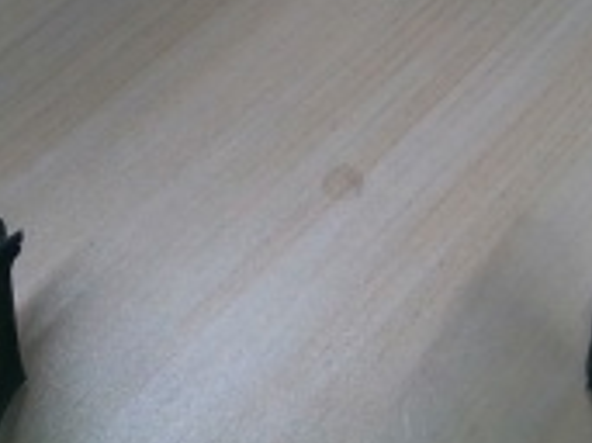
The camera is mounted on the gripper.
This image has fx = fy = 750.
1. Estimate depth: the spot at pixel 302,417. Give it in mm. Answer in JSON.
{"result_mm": 100}
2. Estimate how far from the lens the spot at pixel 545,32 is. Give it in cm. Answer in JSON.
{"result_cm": 13.6}
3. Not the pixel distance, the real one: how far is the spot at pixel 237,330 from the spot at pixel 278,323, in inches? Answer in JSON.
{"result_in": 0.2}
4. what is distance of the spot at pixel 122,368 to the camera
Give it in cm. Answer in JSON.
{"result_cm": 10.1}
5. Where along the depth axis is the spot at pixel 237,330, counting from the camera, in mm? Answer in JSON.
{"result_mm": 105}
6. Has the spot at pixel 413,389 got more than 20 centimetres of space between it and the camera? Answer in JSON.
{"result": false}
